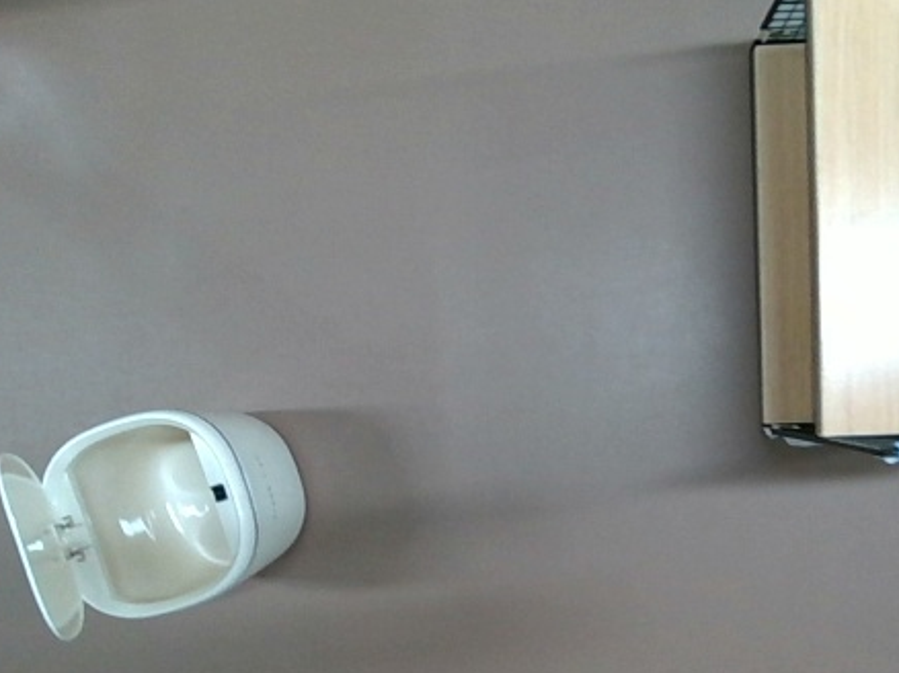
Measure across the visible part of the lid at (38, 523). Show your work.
Actual span: about 11.2 cm
Edges: (17, 458), (76, 636)
Span in the image = sqrt((76 - 17)^2 + (636 - 458)^2) = 188 px
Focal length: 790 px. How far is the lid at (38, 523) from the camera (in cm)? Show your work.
Distance = focal length * actual span / span in the image = 790 * 11.2 / 188 = 47.1 cm
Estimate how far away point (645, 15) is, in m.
0.61
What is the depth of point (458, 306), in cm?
62.8
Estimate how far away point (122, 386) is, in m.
0.64
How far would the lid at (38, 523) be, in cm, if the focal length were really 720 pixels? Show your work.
Distance = focal length * actual span / span in the image = 720 * 11.2 / 188 = 42.9 cm
